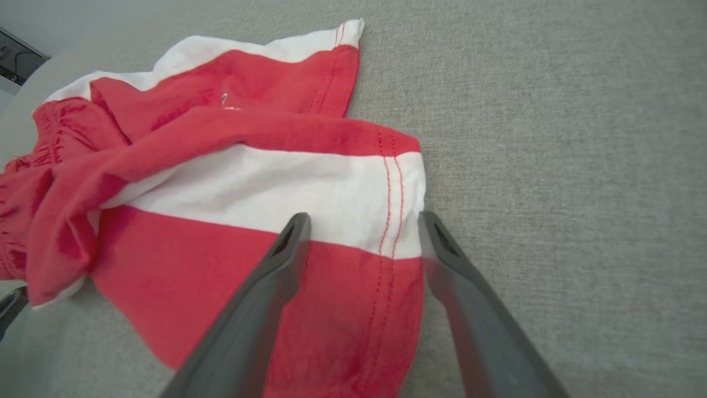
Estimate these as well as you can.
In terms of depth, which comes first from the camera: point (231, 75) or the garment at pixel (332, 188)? The garment at pixel (332, 188)
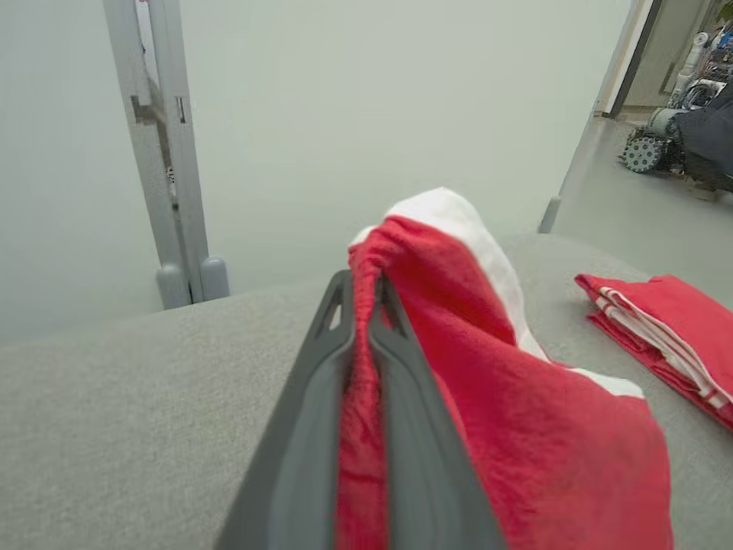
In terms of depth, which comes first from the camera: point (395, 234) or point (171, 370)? Point (395, 234)
